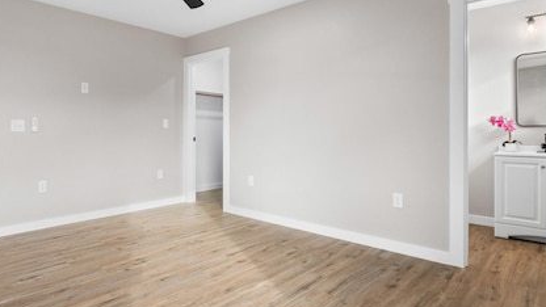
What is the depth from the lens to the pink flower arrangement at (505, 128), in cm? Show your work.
Opposite edges: (492, 115), (513, 143)
Actual size parallel to the image plane ≈ 37.3 cm
Size in the image = √((513 − 492)² + (143 − 115)²) = 35 px
Focal length ≈ 350 px
Distance = focal length × actual size / size in the image = 350 × 37.3 / 35 = 373.0 cm
